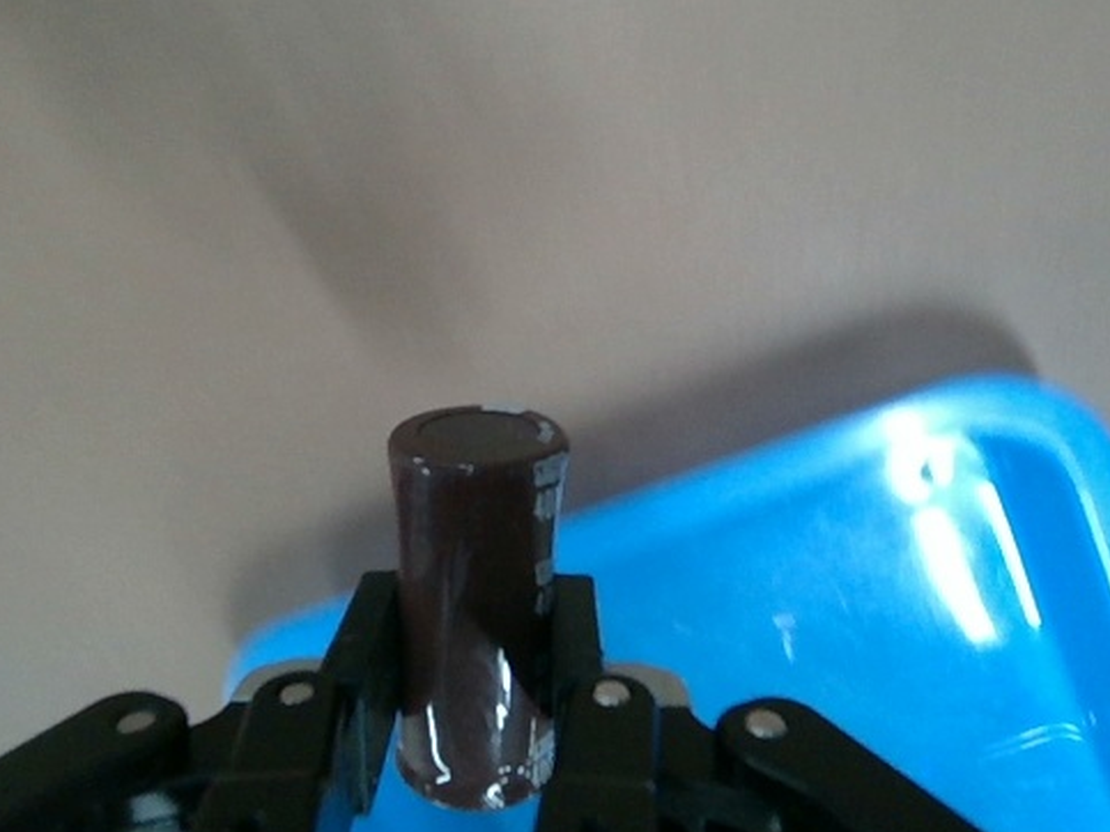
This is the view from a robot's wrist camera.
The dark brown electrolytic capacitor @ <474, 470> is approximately 2 centimetres in width.
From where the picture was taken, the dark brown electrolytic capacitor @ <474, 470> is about 13 centimetres away.
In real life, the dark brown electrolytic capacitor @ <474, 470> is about 6 centimetres long.
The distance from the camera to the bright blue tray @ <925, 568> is 27 centimetres.
